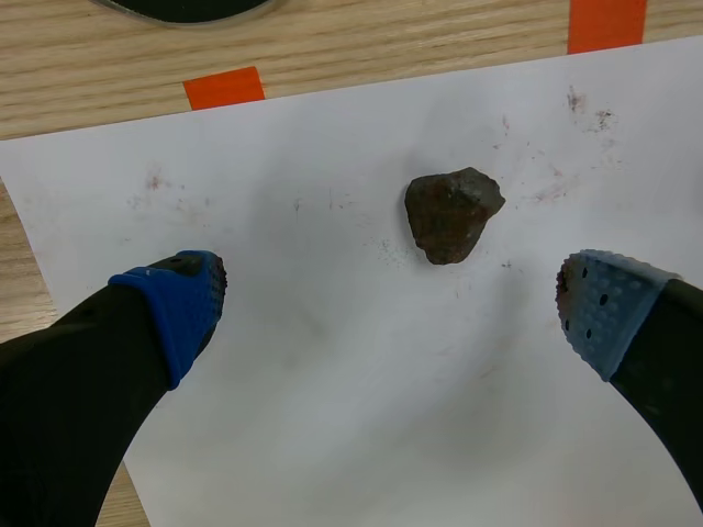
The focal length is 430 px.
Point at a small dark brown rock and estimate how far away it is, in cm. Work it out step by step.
Pixel: (453, 214)
Endpoints: (409, 225), (501, 207)
Size in pixels = sqrt((501 - 409)^2 + (225 - 207)^2) = 94 px
True size ≈ 2.5 cm
Depth = focal length * true size / size in pixels = 430 * 2.5 / 94 = 11.4 cm
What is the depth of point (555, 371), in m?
0.15
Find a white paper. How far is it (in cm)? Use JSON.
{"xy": [330, 385], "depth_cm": 15.3}
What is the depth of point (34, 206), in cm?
12.5
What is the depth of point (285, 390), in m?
0.15
